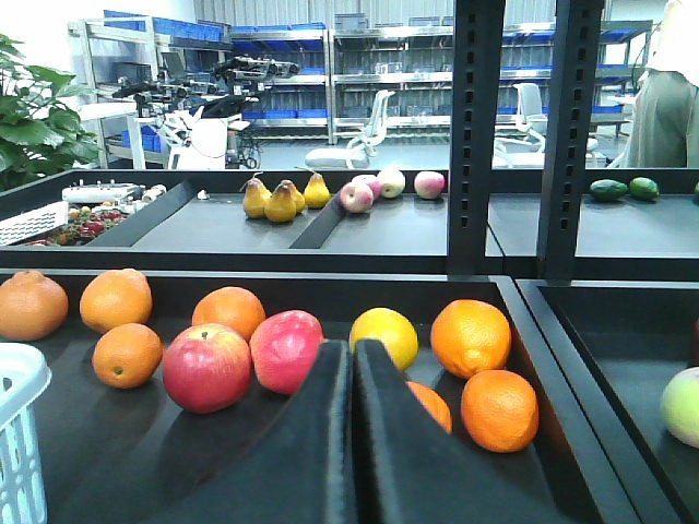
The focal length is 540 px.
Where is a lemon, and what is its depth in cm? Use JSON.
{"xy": [384, 324], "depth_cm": 62.8}
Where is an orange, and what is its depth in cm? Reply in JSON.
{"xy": [33, 299], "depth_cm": 73.9}
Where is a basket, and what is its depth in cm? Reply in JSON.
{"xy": [25, 373], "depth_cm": 39.8}
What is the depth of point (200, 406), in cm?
56.7
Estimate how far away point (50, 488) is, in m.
0.489
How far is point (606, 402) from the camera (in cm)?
49.6
